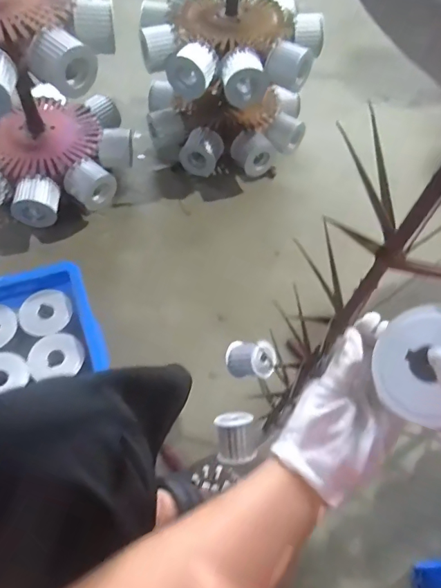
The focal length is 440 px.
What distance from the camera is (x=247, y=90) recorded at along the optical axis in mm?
763

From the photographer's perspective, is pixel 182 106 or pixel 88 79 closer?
pixel 88 79

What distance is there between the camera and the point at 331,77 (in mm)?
1067

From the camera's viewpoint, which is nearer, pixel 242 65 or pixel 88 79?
pixel 88 79

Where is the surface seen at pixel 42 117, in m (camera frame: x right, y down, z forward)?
(-0.340, -0.336, 0.846)

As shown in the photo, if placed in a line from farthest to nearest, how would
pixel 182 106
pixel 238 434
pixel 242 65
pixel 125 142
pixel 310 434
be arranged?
pixel 182 106, pixel 125 142, pixel 242 65, pixel 238 434, pixel 310 434

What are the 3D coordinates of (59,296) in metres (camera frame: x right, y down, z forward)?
(-0.250, 0.004, 0.685)

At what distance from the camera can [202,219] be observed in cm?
95.2

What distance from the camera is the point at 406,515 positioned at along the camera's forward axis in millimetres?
662

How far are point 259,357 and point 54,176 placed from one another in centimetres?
51.2

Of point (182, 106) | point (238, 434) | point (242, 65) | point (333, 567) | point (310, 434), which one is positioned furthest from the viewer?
point (182, 106)

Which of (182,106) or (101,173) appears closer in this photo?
(101,173)

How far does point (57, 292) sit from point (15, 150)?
31.9cm

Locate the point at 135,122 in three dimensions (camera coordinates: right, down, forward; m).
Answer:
(-0.200, -0.402, 1.037)

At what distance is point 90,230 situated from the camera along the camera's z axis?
90.4 centimetres

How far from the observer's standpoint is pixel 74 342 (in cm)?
65.4

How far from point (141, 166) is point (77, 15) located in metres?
0.374

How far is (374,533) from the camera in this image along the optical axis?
0.653 m

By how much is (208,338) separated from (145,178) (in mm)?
433

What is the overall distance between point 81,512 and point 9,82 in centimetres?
58.3

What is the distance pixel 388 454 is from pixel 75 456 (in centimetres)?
56.8

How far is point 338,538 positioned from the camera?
0.648m

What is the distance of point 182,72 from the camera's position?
2.549 feet
